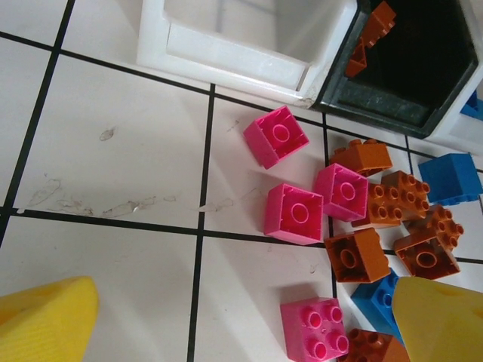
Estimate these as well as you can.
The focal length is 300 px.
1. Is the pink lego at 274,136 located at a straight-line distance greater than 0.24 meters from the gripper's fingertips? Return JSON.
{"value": false}
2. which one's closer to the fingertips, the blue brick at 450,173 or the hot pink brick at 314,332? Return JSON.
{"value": "hot pink brick"}
